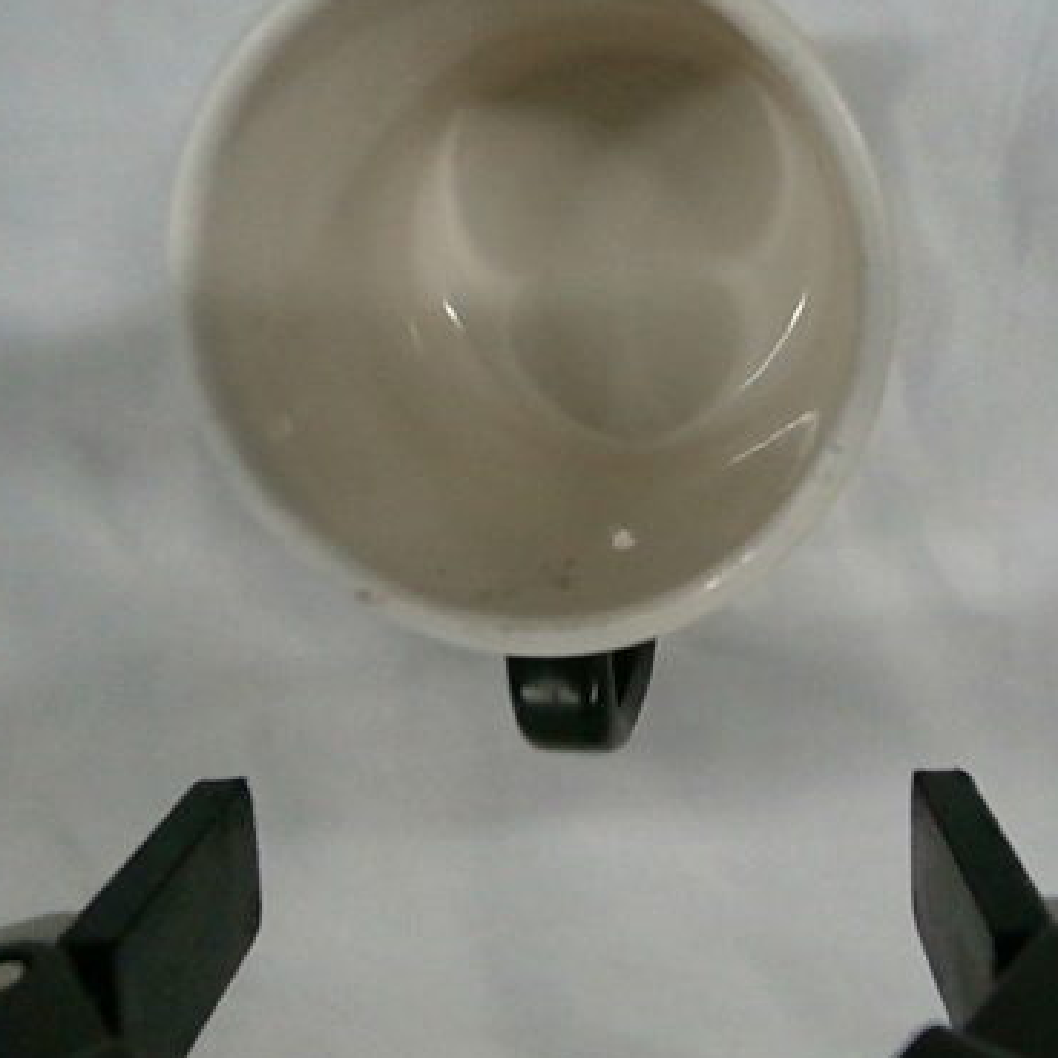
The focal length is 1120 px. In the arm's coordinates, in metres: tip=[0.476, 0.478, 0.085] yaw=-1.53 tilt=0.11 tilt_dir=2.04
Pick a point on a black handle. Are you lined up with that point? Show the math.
Black handle: at (573, 702)
Going straight down, the gripper lands at: (620, 684)
Gap right in the picture ~ -0.009 m
Gap up in the picture ~ -0.003 m
Picture right, in the arm's axes = (cos(yaw), sin(yaw)) = (cos(-1.53), sin(-1.53)) = (0.041, -0.999)
Picture up, in the arm's axes = (-sin(yaw), cos(yaw)) = (0.999, 0.041)
Move = gap right * picture right + gap up * picture up = -0.009 * (0.041, -0.999) + (-0.003) * (0.999, 0.041) = (-0.003, 0.009) m
Target = tip + move = (0.476, 0.478) + (-0.003, 0.009) = (0.473, 0.487) m
Length of the move = sqrt((-0.003)**2 + 0.009**2) = 0.009 m
Lined up (within 0.02 m)? 0.009 < 0.02, so yes
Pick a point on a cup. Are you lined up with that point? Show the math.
Cup: at (533, 277)
Going straight down, the gripper lands at: (620, 684)
Gap right in the picture ~ -0.019 m
Gap up in the picture ~ 0.072 m
Picture right, in the arm's axes = (cos(yaw), sin(yaw)) = (cos(-1.53), sin(-1.53)) = (0.041, -0.999)
Picture up, in the arm's axes = (-sin(yaw), cos(yaw)) = (0.999, 0.041)
Move = gap right * picture right + gap up * picture up = -0.019 * (0.041, -0.999) + 0.072 * (0.999, 0.041) = (0.071, 0.022) m
Target = tip + move = (0.476, 0.478) + (0.071, 0.022) = (0.547, 0.500) m
Length of the move = sqrt(0.071**2 + 0.022**2) = 0.074 m
Lined up (within 0.02 m)? 0.074 >= 0.02, so no
